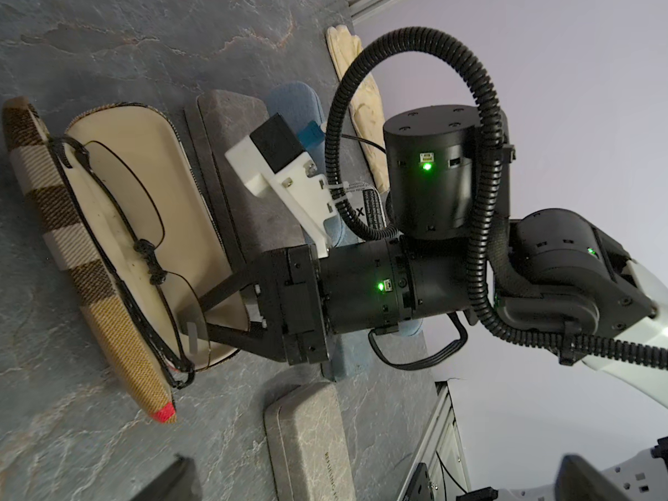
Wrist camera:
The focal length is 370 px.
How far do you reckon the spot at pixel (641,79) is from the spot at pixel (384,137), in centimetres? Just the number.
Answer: 60.9
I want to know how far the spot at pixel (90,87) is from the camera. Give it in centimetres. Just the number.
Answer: 25.4
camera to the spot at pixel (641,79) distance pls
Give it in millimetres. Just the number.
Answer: 541
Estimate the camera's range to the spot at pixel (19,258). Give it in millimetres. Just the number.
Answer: 204
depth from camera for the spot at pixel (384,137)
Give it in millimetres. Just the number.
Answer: 180
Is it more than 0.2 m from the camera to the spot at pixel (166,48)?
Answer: Yep
